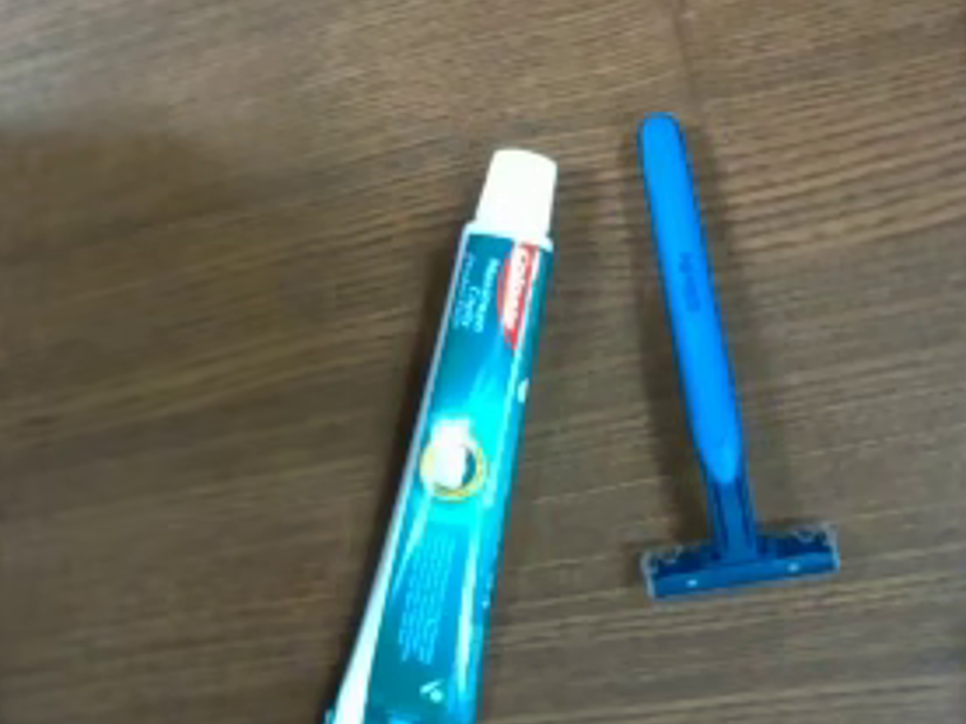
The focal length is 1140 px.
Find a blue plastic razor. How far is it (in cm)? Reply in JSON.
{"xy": [740, 557], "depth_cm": 24.7}
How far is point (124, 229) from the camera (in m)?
0.31
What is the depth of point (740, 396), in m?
0.27
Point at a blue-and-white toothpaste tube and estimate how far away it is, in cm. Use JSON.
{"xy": [407, 701], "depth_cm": 25.6}
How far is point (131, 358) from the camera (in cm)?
29.8
